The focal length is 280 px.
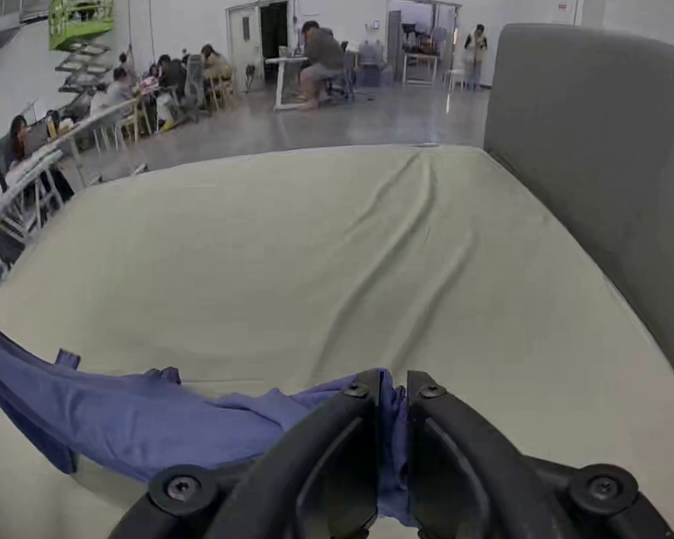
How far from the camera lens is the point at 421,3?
4143 mm

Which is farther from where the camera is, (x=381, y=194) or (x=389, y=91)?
(x=389, y=91)

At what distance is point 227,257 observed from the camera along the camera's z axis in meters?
0.577

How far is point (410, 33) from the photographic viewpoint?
4677 millimetres

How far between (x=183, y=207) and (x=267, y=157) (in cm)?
36.3

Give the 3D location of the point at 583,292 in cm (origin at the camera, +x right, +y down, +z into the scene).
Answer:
(46.8, 5.4, 40.4)

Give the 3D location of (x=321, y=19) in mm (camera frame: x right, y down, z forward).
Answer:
(-603, -5216, 4498)

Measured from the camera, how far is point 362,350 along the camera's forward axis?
0.398 metres

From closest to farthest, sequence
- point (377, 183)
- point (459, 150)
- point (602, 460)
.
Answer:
1. point (602, 460)
2. point (377, 183)
3. point (459, 150)

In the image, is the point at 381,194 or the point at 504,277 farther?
the point at 381,194

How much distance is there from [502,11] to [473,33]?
1065 mm

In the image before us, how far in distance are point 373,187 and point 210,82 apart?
15.716ft

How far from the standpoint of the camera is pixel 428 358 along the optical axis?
375mm

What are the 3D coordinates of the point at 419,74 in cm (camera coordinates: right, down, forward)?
(172.7, -453.5, 536.1)

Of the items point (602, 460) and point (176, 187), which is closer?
point (602, 460)

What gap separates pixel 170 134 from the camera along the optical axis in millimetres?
3510

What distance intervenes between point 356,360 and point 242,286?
0.254 m

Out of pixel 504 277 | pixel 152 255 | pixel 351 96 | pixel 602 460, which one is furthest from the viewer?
pixel 351 96

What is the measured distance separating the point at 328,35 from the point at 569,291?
398.8 cm

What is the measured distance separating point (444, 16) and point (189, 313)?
7.269 m

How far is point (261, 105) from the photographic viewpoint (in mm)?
4105

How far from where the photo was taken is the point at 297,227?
2.065ft

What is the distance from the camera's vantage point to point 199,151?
8.787 feet
